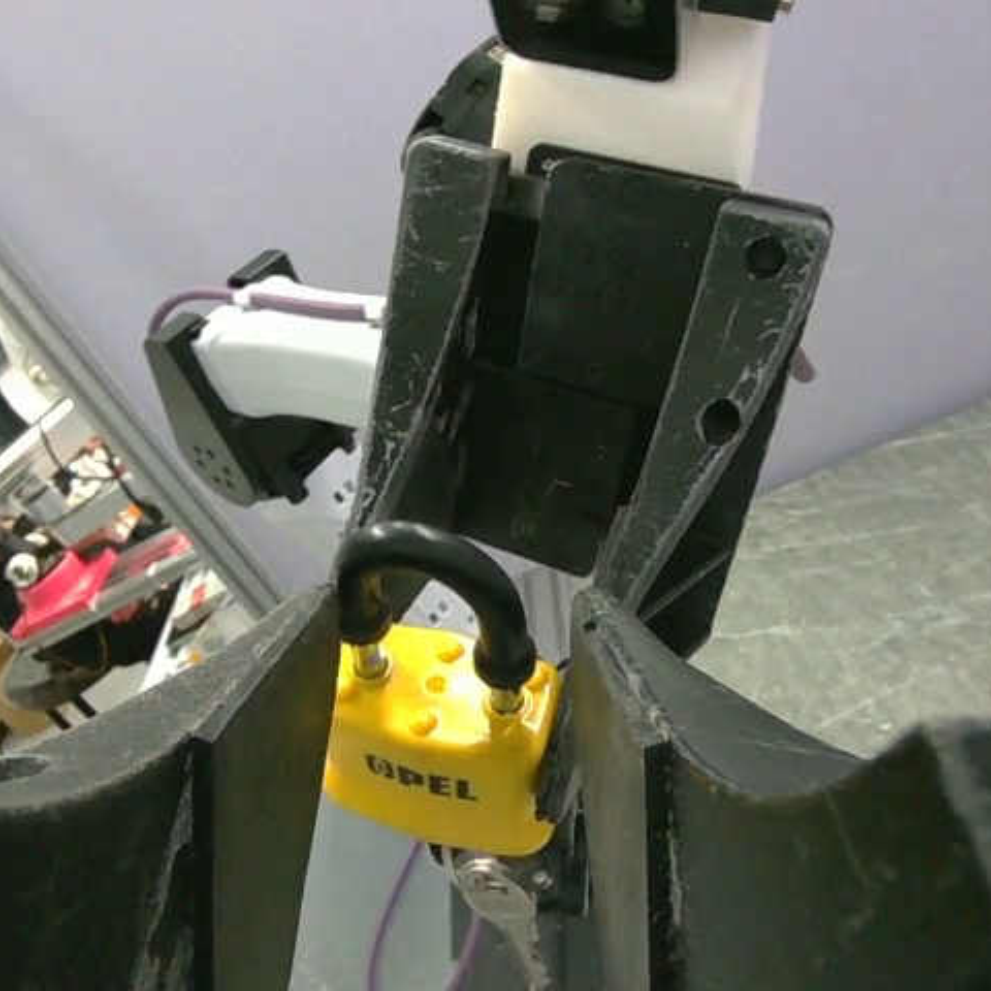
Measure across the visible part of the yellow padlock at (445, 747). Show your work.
Actual size ≈ 4.1 cm
Edges: (433, 841), (461, 636)
Apparent size = √((461 − 433)² + (841 − 636)²) = 207 px
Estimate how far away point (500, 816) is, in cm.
16.3
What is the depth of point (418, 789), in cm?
16.6
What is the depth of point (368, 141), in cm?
73.4
